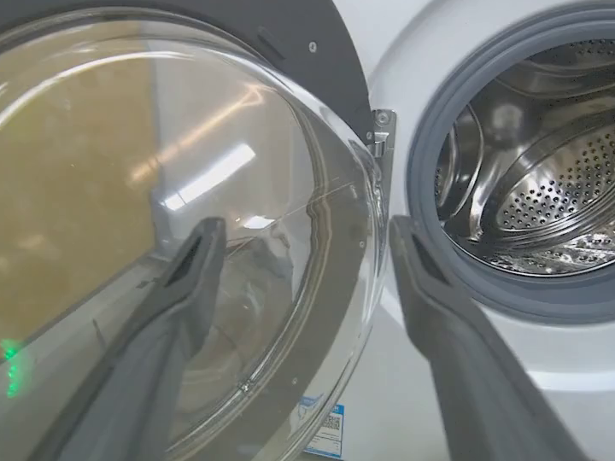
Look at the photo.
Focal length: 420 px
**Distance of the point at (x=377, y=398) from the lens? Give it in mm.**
571mm

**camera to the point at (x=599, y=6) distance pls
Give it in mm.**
348mm

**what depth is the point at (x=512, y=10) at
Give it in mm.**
366mm

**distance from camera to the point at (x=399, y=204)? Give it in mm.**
469mm

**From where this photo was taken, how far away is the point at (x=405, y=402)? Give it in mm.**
561mm

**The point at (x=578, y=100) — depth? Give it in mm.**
677mm

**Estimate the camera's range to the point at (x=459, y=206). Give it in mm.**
821mm

